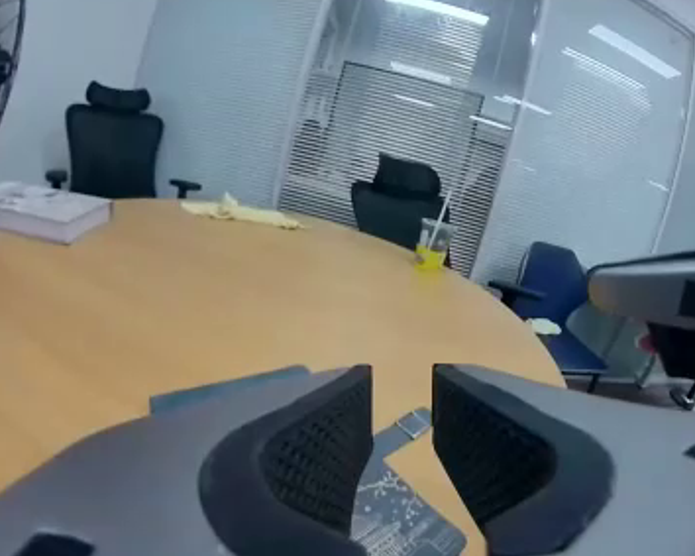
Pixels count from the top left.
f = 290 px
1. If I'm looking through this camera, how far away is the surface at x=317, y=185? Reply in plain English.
About 4.7ft.
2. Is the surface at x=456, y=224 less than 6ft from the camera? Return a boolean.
true
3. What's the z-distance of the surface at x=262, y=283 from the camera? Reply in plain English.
Estimated at 1.6ft.
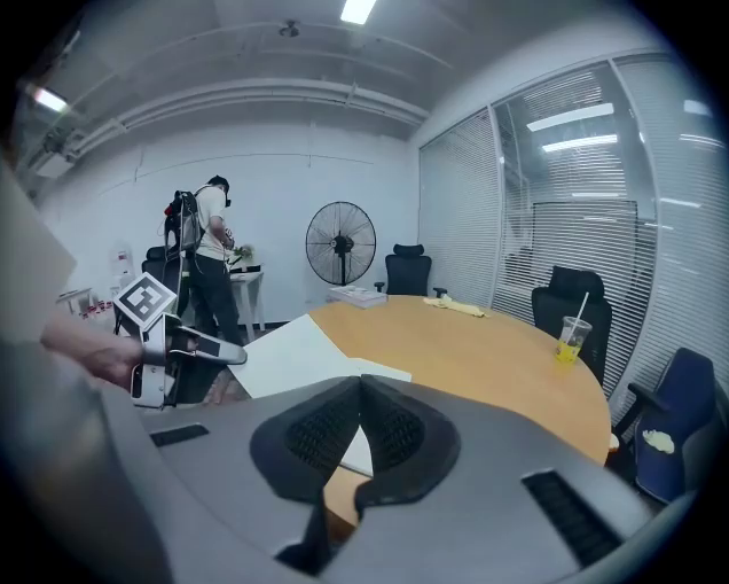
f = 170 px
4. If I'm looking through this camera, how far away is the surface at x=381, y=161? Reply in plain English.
About 6.3ft.
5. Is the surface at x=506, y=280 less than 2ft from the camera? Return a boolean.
false
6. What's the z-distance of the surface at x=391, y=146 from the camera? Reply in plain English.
Estimated at 6.3ft.
